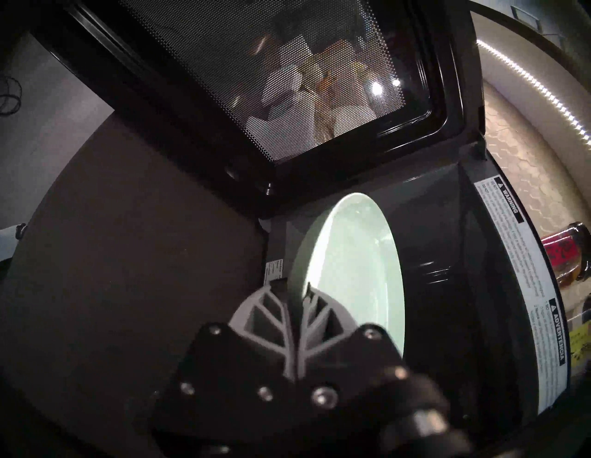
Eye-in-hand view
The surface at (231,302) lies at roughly 0.252 m from the camera.
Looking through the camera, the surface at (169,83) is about 0.178 m away.
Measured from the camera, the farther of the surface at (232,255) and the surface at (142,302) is the surface at (232,255).
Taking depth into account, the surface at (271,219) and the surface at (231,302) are 0.138 m apart.
